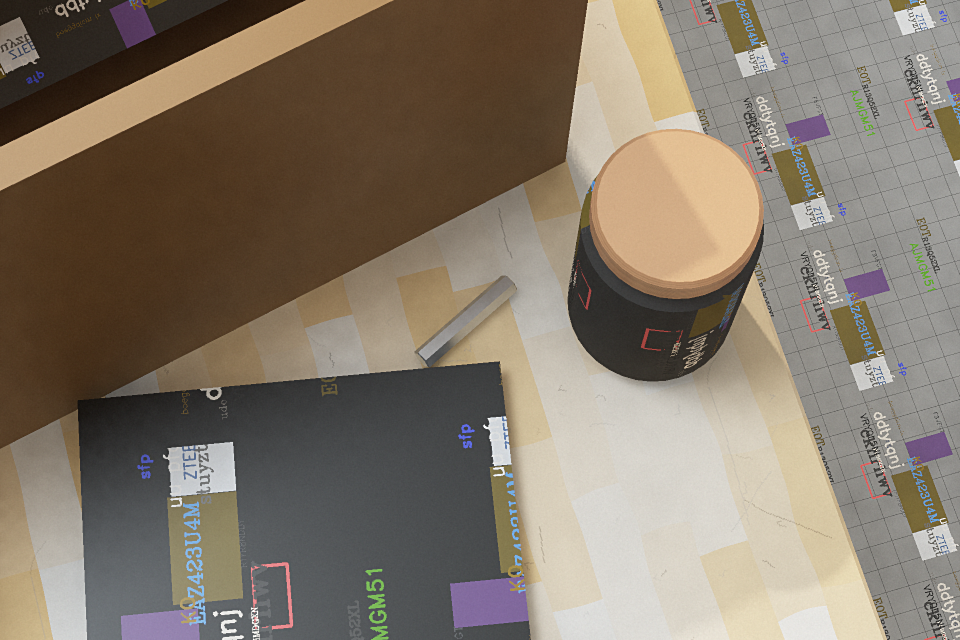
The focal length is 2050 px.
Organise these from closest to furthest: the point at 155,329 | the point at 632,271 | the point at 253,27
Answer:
the point at 253,27
the point at 632,271
the point at 155,329

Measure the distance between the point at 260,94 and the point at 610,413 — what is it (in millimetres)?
244

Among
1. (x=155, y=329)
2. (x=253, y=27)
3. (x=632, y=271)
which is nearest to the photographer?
(x=253, y=27)

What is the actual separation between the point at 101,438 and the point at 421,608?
0.488 ft

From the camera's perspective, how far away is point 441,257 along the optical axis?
2.882 ft

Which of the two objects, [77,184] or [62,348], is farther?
[62,348]

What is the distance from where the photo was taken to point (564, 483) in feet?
2.778

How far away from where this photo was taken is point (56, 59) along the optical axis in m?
0.845

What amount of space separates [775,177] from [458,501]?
3.324 ft

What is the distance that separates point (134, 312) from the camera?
2.601 ft

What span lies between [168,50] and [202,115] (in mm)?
241

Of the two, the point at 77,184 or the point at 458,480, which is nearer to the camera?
the point at 77,184

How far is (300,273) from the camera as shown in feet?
2.782

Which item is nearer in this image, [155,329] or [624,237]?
[624,237]

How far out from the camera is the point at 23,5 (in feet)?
2.719

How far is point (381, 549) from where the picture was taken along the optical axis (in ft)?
2.703

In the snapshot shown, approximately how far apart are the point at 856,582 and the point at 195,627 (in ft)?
0.879

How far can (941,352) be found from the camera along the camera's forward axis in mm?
1738

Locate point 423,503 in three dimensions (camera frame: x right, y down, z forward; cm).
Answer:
(-2.3, 7.4, 83.0)

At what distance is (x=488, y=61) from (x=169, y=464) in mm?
216

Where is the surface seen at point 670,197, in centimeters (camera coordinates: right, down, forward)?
(7.1, -4.6, 76.6)

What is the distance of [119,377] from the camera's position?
2.775 ft

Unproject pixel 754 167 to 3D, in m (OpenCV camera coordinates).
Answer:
(0.240, -0.133, 1.791)
